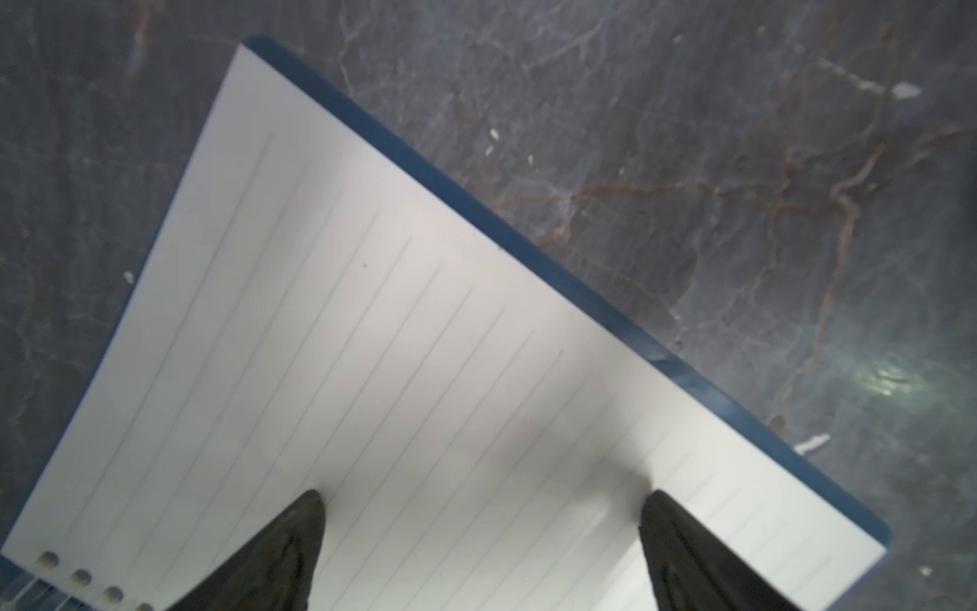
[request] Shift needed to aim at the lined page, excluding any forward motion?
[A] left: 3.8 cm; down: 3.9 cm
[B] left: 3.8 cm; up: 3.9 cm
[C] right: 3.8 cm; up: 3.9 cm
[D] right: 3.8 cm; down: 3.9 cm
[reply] [B] left: 3.8 cm; up: 3.9 cm
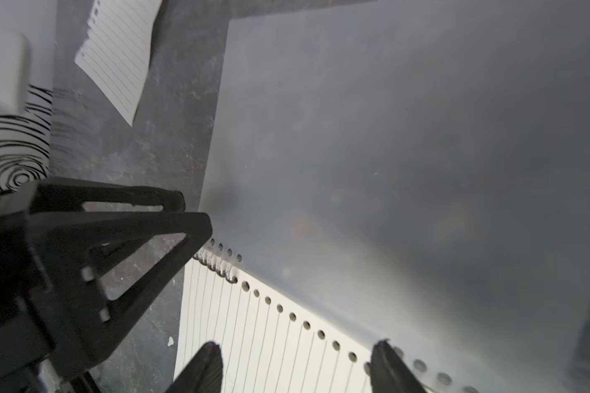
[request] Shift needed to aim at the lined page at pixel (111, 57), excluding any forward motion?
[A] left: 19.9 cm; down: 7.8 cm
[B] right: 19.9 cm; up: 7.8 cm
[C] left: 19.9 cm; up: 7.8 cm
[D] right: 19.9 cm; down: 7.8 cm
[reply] [C] left: 19.9 cm; up: 7.8 cm
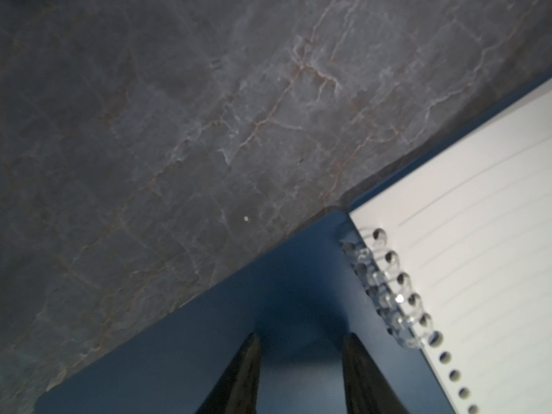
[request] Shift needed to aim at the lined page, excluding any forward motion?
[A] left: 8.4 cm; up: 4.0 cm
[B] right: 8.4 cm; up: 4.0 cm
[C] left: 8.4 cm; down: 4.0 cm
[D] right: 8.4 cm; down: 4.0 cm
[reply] [B] right: 8.4 cm; up: 4.0 cm
